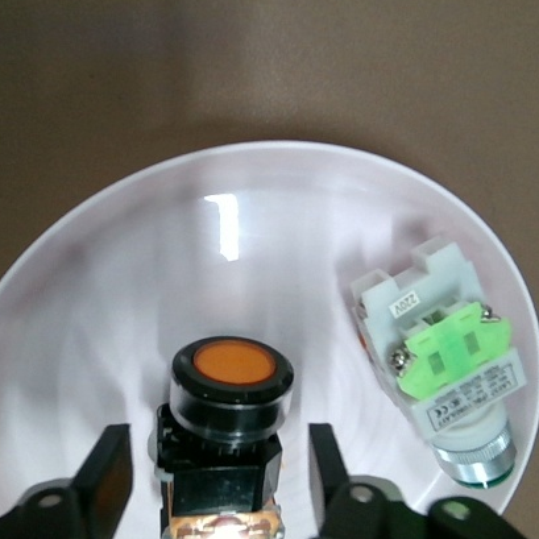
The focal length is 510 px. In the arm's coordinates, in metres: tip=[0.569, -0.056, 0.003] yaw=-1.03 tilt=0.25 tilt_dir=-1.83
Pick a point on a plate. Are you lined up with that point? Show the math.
Plate: pixel (244, 239)
Spot straight below the gripper: (218, 447)
Error right in the image ≈ 0.010 m
Error up in the image ≈ 0.067 m
Image right, in the arm's axes = (cos(yaw), sin(yaw)) = (cos(-1.03), sin(-1.03)) = (0.515, -0.857)
Image up, in the arm's axes = (-sin(yaw), cos(yaw)) = (0.857, 0.515)
Move = error right × image right + error up × image up = 0.010 × (0.515, -0.857) + 0.067 × (0.857, 0.515) = (0.063, 0.026) m
New position = tip + move = (0.569, -0.056) + (0.063, 0.026) = (0.632, -0.030) m
Distance to move = √(0.063² + 0.026²) = 0.068 m
Lined up (within 0.02 m)? 0.068 ≥ 0.02, so no
